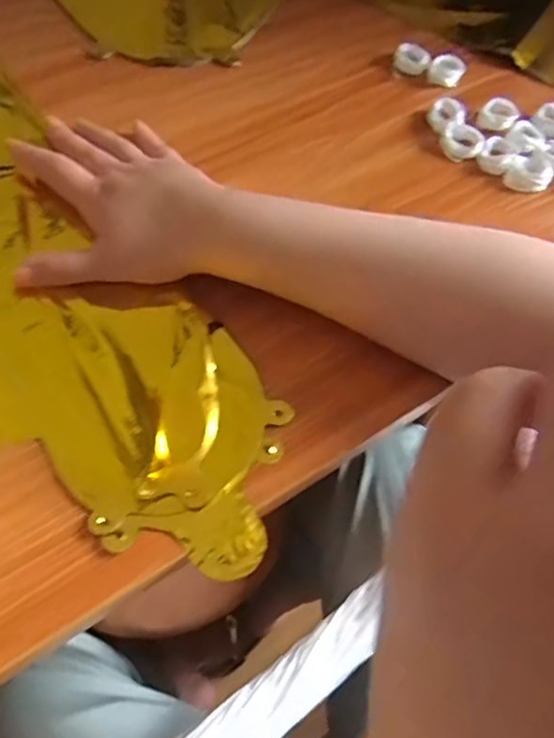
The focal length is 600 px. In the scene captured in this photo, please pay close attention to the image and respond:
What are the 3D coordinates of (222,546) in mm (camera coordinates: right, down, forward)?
(-28, 92, 308)

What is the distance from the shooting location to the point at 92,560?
0.985ft

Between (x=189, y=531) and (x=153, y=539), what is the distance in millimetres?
18

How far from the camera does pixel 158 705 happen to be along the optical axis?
0.494 m

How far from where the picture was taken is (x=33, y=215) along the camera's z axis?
1.321 feet

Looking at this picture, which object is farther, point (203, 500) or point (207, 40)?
point (207, 40)

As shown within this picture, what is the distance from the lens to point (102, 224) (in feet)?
1.206

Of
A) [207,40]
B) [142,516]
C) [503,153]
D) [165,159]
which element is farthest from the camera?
[207,40]

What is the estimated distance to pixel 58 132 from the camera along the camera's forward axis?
423 millimetres

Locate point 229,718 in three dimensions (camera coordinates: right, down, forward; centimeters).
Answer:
(-3.4, 25.2, 43.2)

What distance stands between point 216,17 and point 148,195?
0.247m

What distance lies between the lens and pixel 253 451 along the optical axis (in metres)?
0.332

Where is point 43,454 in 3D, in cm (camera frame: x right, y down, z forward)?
(-12.6, 4.6, 32.4)

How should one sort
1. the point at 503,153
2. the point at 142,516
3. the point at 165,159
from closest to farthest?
the point at 142,516
the point at 165,159
the point at 503,153

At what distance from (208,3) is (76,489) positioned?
42.8 centimetres

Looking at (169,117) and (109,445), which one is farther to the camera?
(169,117)

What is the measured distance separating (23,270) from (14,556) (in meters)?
0.170

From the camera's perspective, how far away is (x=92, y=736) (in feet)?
1.471

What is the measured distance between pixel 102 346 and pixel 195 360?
0.055m

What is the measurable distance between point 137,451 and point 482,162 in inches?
13.19

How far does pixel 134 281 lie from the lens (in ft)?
1.191

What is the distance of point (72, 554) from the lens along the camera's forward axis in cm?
30.1

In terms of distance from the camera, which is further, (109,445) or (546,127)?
(546,127)
